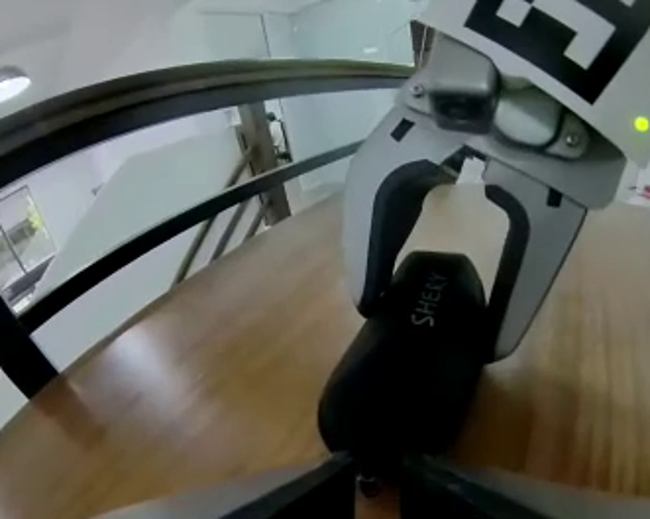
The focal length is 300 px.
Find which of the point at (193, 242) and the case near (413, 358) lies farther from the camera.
The point at (193, 242) sits farther back.

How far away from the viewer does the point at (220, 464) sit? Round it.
Maybe 15 cm.

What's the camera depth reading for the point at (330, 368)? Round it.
The camera is 20 cm from the point at (330, 368).

